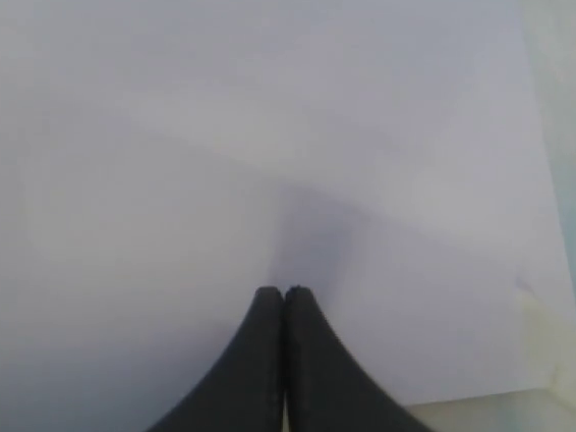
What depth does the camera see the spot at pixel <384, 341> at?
13.6 cm

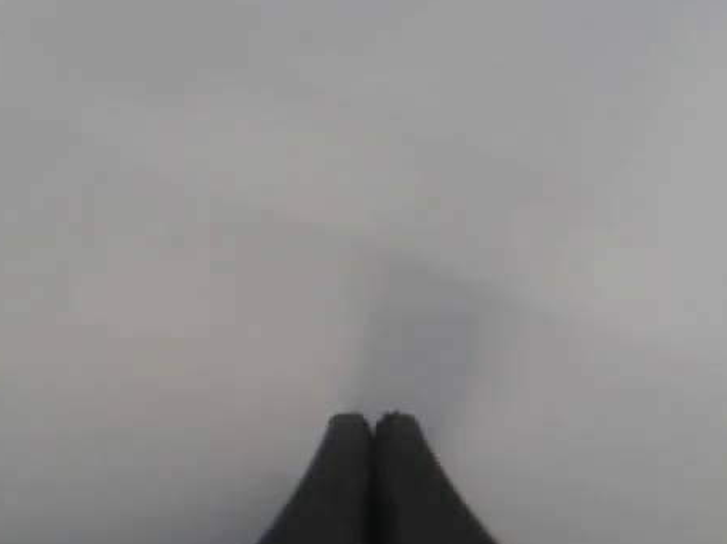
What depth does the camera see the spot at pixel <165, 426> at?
12.3 cm

